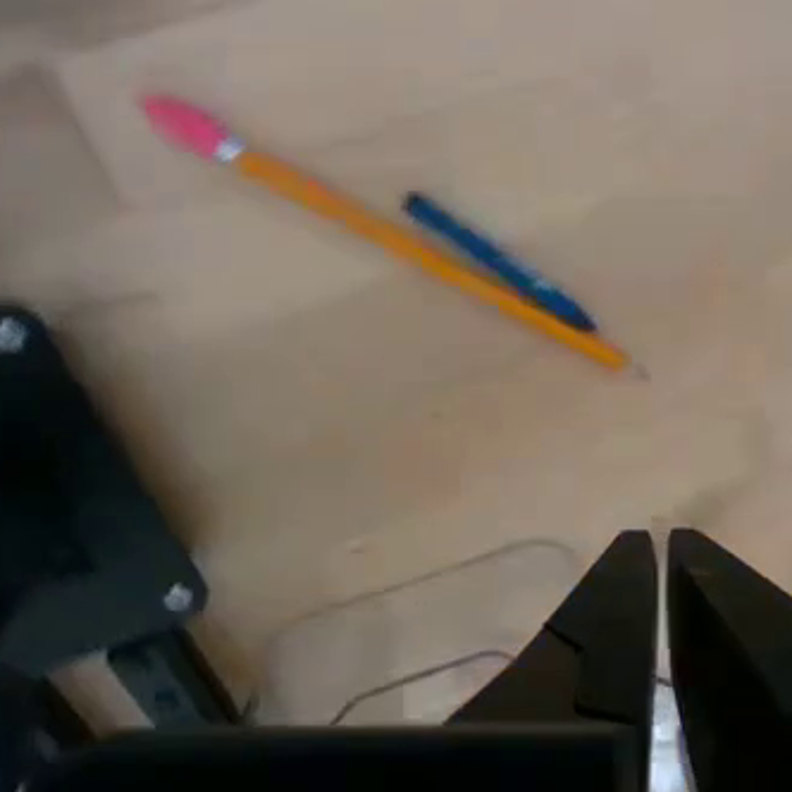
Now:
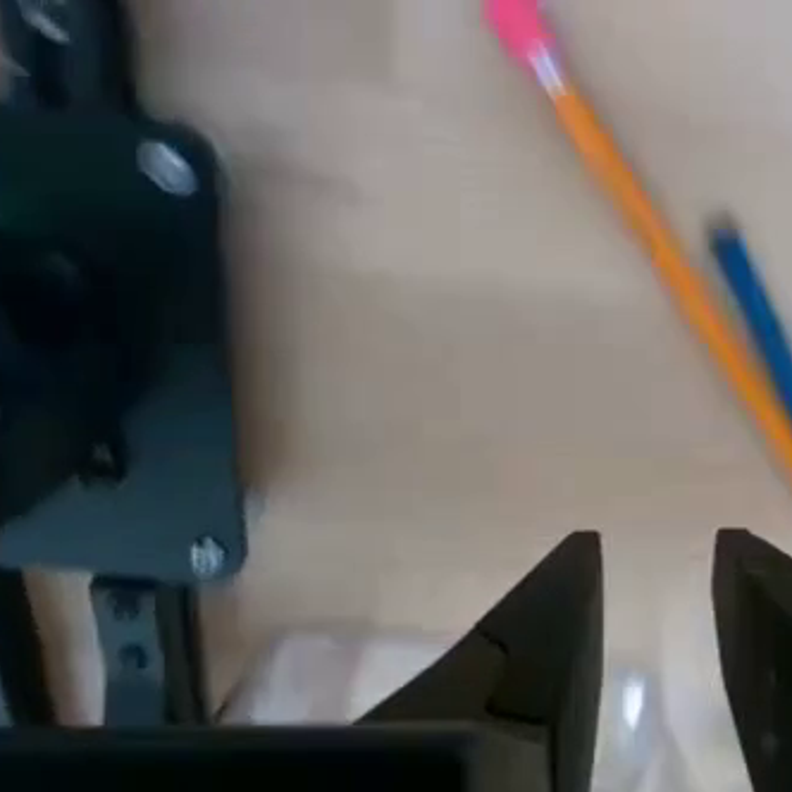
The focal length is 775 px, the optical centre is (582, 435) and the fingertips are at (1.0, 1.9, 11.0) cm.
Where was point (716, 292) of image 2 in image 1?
[438, 243]
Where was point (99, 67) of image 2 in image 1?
out of view
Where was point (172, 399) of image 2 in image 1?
[101, 501]
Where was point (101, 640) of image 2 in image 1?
[135, 698]
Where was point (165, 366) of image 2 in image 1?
[90, 482]
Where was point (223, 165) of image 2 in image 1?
[49, 320]
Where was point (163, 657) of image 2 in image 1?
[184, 688]
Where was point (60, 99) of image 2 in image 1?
out of view
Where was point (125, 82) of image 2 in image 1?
out of view
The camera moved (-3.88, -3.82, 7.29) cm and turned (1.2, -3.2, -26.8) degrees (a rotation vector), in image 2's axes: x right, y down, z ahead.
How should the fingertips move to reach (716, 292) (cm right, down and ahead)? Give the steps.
In image 1: (438, 243)
Lens distortion: small
With the camera's turn undone = (438, 243) rotated by (-1.2, 3.2, 26.8) degrees = (578, 227)
Parallax in x = 578 − 716 = -138 px
Pixels from centre = 578 − 582 = -4 px
Depth = (focal length × move right − pixels from centre × move ahead) / parallax = (775 × (-3.88) − (-4) × 7.29) / (-138) = (-3007 − (-29.16)) / (-138) = -2977.84 / (-138) = 21.6 cm
Right of the camera = (x − centre x) × depth / focal length = (716 − 582) × 21.6 / 775 = 3.7 cm
Down from the camera = (y − centre y) × depth / focal length = (292 − 435) × 21.6 / 775 = -4.0 cm
From the fingertips = (right, down, depth) − fingertips = (3.7, -4.0, 21.6) − (1.0, 1.9, 11.0) = (2.7, -5.9, 10.6) cm
Between the fingers? no
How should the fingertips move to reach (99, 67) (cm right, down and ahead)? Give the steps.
In image 1: out of view, so can't triangulate
Depth ≈ 16.7 cm
Right of the camera ≈ -10.6 cm
Down from the camera ≈ -8.0 cm
From the fingertips = (right, down, depth) − fingertips = (-10.6, -8.0, 16.7) − (1.0, 1.9, 11.0) = (-11.6, -9.9, 5.7) cm
Between the fingers? no
